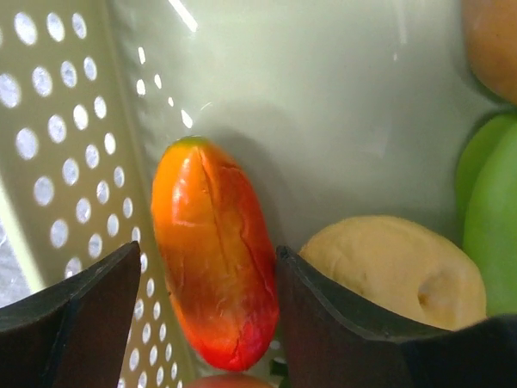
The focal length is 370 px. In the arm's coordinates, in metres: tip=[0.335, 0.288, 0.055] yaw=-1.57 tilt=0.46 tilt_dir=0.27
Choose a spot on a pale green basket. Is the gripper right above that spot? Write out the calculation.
Pale green basket: at (21, 146)
Going straight down, the gripper lands at: (205, 251)
Offset right in the picture ≈ -0.044 m
Offset up in the picture ≈ 0.052 m
Picture right, in the arm's axes = (cos(yaw), sin(yaw)) = (cos(-1.57), sin(-1.57)) = (0.001, -1.000)
Picture up, in the arm's axes = (-sin(yaw), cos(yaw)) = (1.000, 0.001)
Move = offset right × picture right + offset up × picture up = -0.044 × (0.001, -1.000) + 0.052 × (1.000, 0.001) = (0.052, 0.044) m
Target = tip + move = (0.335, 0.288) + (0.052, 0.044) = (0.387, 0.332) m
Distance to move = √(0.052² + 0.044²) = 0.068 m
Lined up (within 0.02 m)? 0.068 ≥ 0.02, so no
